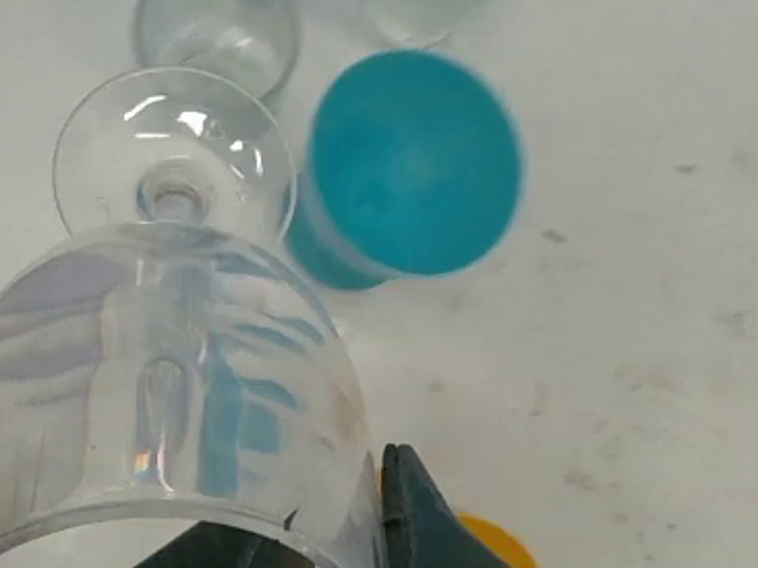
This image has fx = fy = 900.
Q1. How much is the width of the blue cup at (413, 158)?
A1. 0.079 m

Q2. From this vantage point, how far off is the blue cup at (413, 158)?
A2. 0.341 m

